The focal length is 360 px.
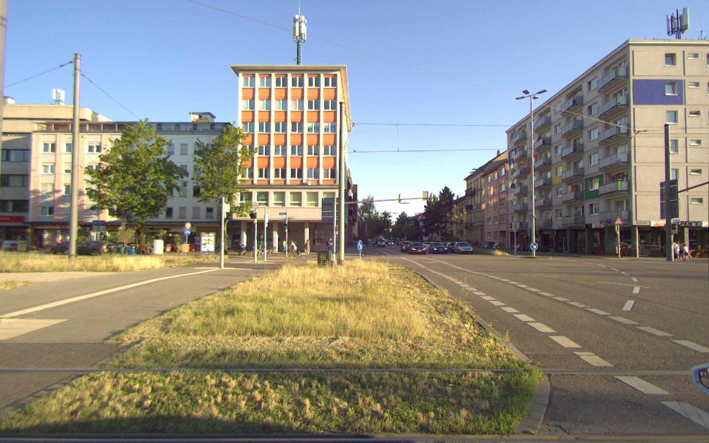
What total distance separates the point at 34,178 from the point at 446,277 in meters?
64.2

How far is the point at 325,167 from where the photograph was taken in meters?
45.8

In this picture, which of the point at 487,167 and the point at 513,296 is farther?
the point at 487,167

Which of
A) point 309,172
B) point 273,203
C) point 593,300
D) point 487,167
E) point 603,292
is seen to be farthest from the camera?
point 487,167

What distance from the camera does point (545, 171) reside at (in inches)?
2121

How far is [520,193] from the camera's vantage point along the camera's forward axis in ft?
203

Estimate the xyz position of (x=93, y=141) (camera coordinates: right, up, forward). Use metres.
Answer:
(-38.08, 11.48, 52.56)

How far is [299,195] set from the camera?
45654mm

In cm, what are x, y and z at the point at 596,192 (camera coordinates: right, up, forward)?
(2713, 345, 4129)

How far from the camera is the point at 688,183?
29.7 m

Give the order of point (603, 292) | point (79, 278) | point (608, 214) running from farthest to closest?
point (608, 214) → point (79, 278) → point (603, 292)

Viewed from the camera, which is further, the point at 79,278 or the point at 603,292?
the point at 79,278

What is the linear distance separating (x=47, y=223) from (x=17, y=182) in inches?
557

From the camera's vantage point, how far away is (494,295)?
336 inches

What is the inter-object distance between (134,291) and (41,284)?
331 cm

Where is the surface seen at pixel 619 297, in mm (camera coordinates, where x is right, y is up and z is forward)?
(6100, -1631, 8450)

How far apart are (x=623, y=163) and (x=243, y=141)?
140 ft

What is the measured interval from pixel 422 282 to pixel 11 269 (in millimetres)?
16310

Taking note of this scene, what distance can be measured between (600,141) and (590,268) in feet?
101

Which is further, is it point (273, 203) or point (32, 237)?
point (32, 237)

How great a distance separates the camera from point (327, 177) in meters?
45.6

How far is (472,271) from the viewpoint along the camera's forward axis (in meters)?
13.8

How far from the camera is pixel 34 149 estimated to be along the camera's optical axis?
52.4m
